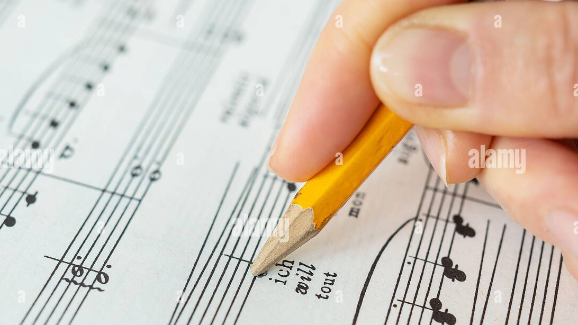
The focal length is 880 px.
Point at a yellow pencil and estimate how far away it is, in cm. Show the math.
Pixel: (332, 188)
Edge pixels: (253, 274), (398, 116)
Apparent size = √((398 - 253)² + (274 - 116)²) = 214 px
Real size ≈ 4.4 cm
Depth = focal length · real size / apparent size = 880 · 4.4 / 214 = 18.1 cm
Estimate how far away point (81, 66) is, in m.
0.224
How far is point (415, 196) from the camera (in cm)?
20.0
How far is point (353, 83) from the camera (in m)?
0.189
